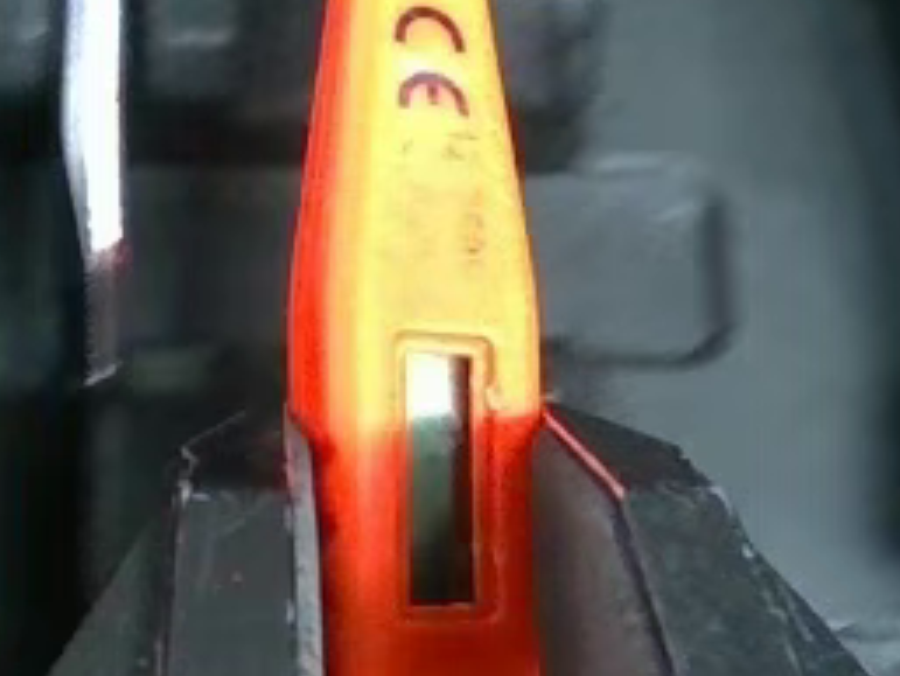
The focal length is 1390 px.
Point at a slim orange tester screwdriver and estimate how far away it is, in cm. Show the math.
Location: (414, 373)
Edge pixels: (291, 361), (536, 354)
Size in pixels = sqrt((536 - 291)**2 + (361 - 354)**2) = 245 px
Real size ~ 1.6 cm
Depth = focal length * real size / size in pixels = 1390 * 1.6 / 245 = 9.1 cm
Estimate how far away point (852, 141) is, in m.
0.129
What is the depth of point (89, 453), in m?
0.107
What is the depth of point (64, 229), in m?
0.110
